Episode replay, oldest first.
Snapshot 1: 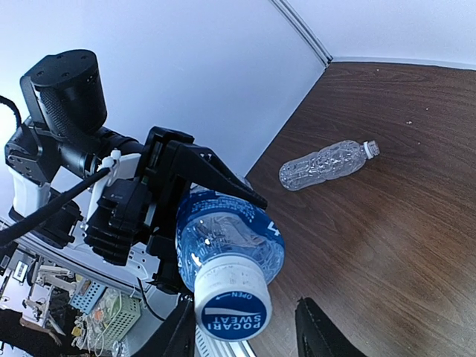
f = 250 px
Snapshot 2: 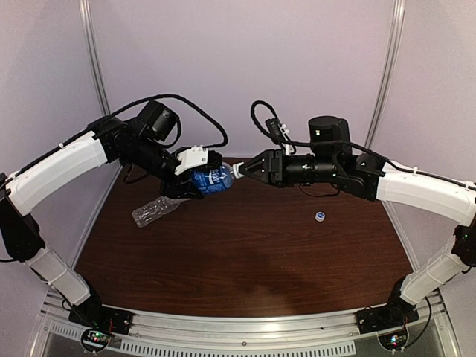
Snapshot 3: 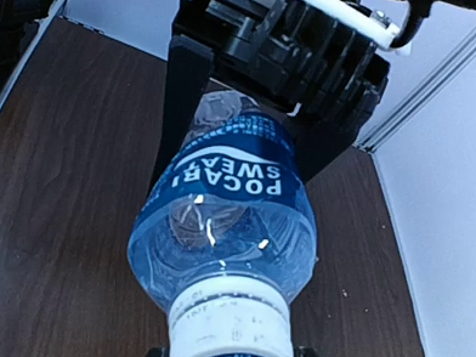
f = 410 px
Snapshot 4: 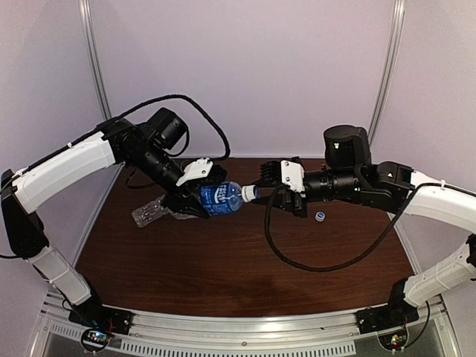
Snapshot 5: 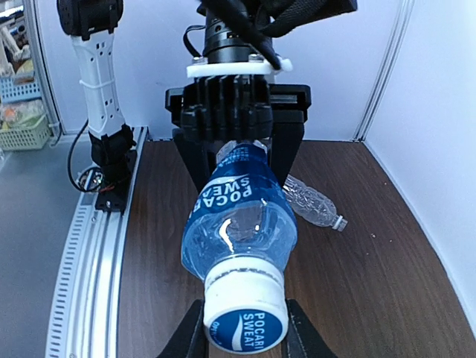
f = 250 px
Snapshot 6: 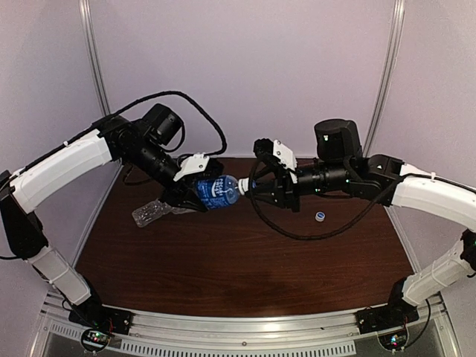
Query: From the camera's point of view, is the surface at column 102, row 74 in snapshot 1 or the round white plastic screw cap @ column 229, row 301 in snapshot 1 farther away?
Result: the surface at column 102, row 74 in snapshot 1
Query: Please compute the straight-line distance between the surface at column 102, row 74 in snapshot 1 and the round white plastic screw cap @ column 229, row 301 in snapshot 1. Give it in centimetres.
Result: 62.9 cm
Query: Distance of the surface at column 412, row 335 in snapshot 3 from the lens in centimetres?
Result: 61.8 cm
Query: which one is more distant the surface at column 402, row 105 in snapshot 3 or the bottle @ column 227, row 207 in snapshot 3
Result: the surface at column 402, row 105 in snapshot 3
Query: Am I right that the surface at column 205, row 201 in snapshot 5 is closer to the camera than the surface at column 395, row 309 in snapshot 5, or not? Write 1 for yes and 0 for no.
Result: 1
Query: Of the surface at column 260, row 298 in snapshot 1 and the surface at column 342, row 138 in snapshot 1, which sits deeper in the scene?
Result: the surface at column 342, row 138 in snapshot 1
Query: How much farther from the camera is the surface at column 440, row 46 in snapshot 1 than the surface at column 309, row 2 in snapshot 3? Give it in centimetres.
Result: 23.6 cm
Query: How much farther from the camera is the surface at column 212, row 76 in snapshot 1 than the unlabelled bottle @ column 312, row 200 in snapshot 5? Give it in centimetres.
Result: 14.4 cm
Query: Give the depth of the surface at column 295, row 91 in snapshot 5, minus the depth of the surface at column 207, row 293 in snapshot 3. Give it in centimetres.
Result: 6.5 cm
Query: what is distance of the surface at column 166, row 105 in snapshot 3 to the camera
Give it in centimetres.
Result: 17.4 cm
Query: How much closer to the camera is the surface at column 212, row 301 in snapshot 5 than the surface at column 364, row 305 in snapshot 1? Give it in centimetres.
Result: 23.2 cm
